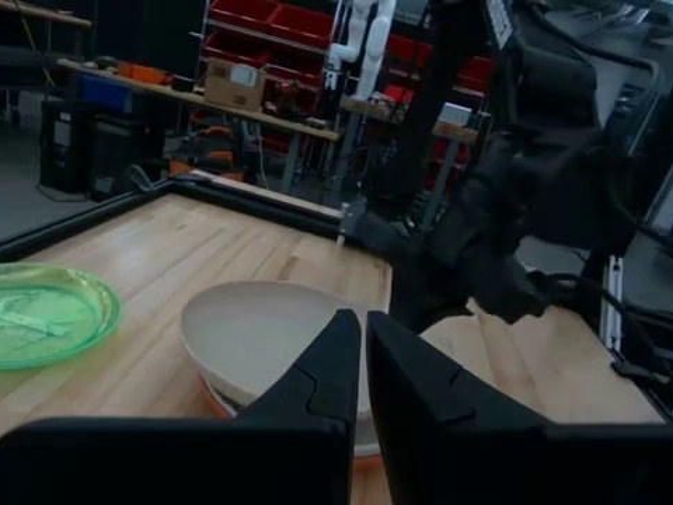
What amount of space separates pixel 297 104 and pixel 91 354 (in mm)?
2649

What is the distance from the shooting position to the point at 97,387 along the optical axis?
0.343 m

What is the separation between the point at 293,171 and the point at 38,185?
5.241ft

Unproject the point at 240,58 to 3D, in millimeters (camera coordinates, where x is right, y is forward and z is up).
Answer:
(-746, 3507, 1506)

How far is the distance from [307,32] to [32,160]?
7.254 ft

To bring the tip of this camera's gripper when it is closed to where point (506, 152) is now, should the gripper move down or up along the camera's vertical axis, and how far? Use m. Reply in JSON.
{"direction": "up", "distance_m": 0.094}

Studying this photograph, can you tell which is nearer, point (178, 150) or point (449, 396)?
point (449, 396)

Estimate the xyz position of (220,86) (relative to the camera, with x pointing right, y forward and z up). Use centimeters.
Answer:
(-66.1, 257.9, 94.8)

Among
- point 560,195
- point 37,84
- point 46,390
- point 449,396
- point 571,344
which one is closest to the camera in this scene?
point 449,396

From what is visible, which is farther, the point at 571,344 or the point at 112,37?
the point at 112,37

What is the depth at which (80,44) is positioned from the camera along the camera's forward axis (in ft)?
11.511

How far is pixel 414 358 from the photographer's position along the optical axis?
3.07 inches

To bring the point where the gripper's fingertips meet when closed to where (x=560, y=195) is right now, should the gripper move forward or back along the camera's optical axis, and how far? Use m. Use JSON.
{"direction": "forward", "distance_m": 0.181}

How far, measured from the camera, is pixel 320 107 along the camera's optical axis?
275.7 centimetres

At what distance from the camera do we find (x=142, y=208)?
71.3cm

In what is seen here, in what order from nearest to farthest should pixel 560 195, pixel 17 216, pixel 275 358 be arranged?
pixel 560 195 → pixel 275 358 → pixel 17 216

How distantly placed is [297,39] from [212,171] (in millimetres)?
1418

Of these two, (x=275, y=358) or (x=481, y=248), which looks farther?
(x=275, y=358)

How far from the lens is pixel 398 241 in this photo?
1.172 feet

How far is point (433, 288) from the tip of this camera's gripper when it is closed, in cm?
27.8

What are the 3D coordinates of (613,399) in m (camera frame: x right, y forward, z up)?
(0.321, 0.528, -0.170)

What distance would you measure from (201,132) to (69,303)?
2.670 meters

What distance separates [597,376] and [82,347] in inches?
22.87

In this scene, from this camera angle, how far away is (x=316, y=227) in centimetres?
80.4

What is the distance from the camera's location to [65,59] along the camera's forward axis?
9.653ft

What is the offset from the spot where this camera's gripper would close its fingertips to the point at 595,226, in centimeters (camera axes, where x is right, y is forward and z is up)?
(16.1, 18.9, 3.7)

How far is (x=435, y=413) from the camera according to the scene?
0.203 feet
